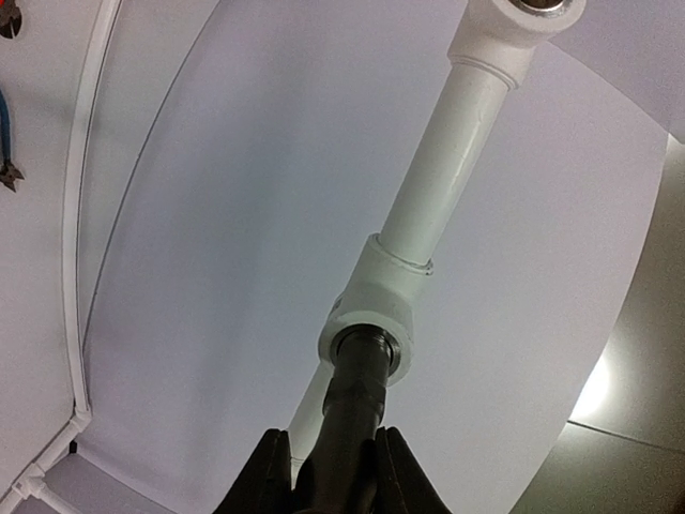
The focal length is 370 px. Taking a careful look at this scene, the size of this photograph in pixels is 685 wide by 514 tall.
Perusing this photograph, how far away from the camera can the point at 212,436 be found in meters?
0.591

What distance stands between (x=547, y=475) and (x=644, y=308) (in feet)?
1.362

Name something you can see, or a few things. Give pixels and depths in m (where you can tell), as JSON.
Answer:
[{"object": "dark water faucet", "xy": [361, 391]}, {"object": "round socket fitting", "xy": [377, 303], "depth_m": 0.139}]

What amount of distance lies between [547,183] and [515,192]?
0.224ft

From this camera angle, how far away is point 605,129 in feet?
1.760

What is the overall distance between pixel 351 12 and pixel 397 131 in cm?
23.2

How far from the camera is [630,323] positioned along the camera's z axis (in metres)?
0.581

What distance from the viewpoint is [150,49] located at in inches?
16.59

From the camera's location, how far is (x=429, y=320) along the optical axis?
0.569m

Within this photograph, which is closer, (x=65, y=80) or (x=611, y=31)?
(x=65, y=80)

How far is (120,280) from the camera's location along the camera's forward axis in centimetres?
57.2

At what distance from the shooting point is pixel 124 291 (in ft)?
1.882

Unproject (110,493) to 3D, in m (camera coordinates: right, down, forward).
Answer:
(-0.469, 0.493, 0.561)

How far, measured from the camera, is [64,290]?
1.471 feet

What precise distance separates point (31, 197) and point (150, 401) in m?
0.427

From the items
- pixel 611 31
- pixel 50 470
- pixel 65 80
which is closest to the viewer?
pixel 65 80

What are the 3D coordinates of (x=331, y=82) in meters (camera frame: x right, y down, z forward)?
(-0.006, -0.278, 0.542)

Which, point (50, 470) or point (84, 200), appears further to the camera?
point (50, 470)
